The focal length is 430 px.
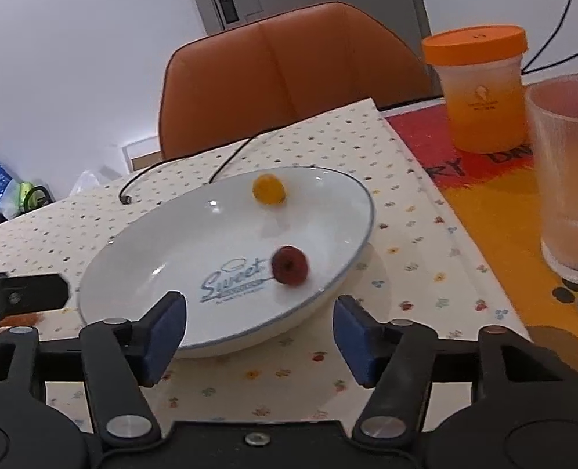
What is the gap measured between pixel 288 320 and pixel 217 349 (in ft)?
0.122

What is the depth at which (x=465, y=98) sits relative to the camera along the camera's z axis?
0.350 metres

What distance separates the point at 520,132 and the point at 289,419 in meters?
0.328

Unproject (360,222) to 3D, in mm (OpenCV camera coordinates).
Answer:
(44, -7, 264)

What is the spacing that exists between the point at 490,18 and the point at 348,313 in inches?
50.38

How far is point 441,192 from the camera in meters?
0.336

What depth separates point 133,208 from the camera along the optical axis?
48.7 centimetres

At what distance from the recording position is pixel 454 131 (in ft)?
1.275

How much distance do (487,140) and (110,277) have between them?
339 millimetres

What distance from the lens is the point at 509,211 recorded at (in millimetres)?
286

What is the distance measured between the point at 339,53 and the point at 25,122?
1.668 meters

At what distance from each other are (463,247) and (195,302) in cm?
17.8

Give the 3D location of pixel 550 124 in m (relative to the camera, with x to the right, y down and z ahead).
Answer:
(0.122, -0.048, 0.171)

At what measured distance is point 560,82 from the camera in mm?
206

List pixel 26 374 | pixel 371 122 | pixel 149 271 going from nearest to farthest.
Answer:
pixel 26 374 → pixel 149 271 → pixel 371 122

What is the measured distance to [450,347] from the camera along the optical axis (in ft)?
0.303

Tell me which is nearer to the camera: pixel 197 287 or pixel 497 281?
pixel 497 281

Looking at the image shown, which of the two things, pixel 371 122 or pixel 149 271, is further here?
pixel 371 122

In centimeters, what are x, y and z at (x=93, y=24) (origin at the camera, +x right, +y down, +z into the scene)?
(-81.5, -87.4, 153.6)

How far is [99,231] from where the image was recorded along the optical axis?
0.457 metres

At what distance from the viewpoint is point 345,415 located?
186 mm

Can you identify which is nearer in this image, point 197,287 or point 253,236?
point 197,287

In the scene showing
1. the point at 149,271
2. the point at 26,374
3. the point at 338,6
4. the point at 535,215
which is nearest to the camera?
the point at 26,374
